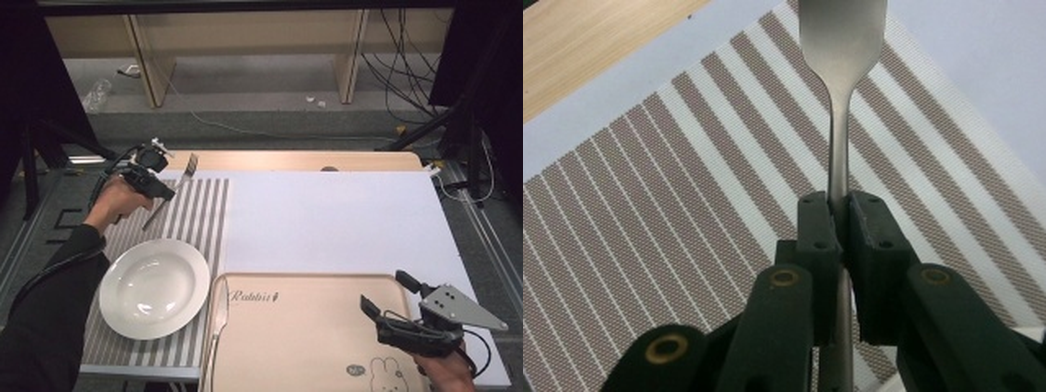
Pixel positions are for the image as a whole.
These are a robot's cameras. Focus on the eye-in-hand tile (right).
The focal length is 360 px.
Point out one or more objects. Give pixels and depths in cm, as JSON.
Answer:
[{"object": "fork", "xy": [839, 98], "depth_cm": 9.0}, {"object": "striped placemat", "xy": [665, 203], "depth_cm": 21.8}]

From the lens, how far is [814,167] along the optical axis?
210 mm

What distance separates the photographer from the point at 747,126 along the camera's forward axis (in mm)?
219

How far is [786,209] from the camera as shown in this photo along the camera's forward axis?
208 millimetres

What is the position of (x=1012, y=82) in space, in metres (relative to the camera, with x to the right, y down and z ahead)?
(0.138, -0.069, 0.204)

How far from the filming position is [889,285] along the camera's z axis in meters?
0.07

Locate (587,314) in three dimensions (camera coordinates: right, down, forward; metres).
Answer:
(-0.114, 0.069, 0.213)

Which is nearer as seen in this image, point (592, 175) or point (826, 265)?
point (826, 265)

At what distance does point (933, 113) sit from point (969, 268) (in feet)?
0.30

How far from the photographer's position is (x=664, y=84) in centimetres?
23.0

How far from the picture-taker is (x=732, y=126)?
22.0 cm

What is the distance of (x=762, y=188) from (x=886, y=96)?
0.09 m

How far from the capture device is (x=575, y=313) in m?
0.21

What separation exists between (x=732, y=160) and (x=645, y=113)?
65 millimetres

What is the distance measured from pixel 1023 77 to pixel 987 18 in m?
0.04

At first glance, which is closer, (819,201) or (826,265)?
(826,265)

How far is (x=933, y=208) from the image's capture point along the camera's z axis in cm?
19.8

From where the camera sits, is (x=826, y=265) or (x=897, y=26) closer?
(x=826, y=265)
